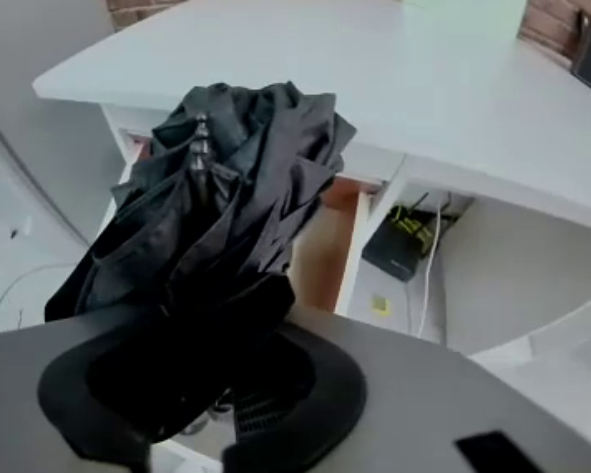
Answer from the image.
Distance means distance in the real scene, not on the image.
Point (x=440, y=256) lies at a distance from point (x=158, y=42) of about 1100 millimetres.
Point (x=29, y=286) lies at a distance from point (x=231, y=73) of about 1115 millimetres.
Point (x=445, y=135) lies at a distance from point (x=113, y=19) of about 988 millimetres.
The estimated depth of point (x=231, y=73) from the camera is 151 millimetres.
